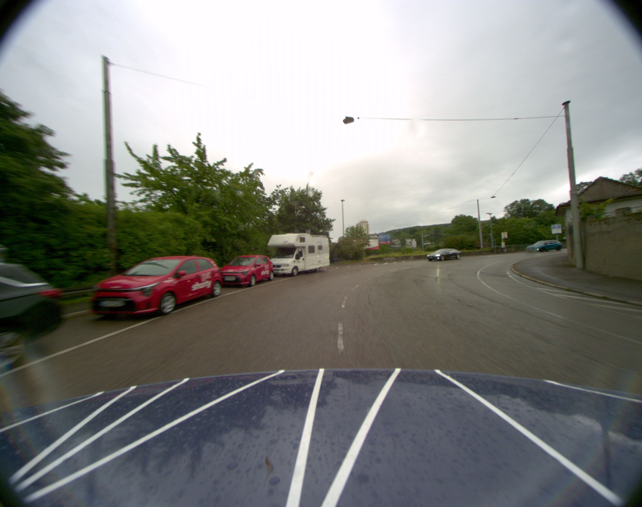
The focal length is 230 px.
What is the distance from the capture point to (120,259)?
29.0 ft

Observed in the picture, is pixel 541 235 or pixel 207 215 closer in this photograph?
pixel 207 215

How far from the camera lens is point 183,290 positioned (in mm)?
6302

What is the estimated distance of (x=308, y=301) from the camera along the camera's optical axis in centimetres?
796

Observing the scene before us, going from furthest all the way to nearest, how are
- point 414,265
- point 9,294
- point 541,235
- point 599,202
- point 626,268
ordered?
point 541,235
point 414,265
point 599,202
point 626,268
point 9,294

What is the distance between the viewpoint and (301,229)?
30.3 meters

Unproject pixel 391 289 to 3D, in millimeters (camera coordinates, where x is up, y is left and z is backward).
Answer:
(-1652, -3423, -11160)

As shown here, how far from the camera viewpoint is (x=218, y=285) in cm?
821

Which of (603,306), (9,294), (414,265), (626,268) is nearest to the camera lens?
(9,294)

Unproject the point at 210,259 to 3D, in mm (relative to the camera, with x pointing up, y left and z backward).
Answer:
(-188, 6748, -13591)

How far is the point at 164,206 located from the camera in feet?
49.4

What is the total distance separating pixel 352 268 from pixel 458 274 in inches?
418

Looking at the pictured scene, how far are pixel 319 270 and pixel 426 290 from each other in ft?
29.5

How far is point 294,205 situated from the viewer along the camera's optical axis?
26.4m

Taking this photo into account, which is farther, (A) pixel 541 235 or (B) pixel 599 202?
(A) pixel 541 235

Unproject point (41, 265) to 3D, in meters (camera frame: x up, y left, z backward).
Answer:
(-0.29, 8.72, -7.00)

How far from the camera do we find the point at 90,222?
8.55 m

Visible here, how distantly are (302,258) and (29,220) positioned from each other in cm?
1186

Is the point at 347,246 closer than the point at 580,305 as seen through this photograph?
No

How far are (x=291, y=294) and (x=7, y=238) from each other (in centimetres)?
826

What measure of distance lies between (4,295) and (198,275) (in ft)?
13.4

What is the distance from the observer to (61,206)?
25.3ft

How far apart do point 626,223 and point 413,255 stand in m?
28.9
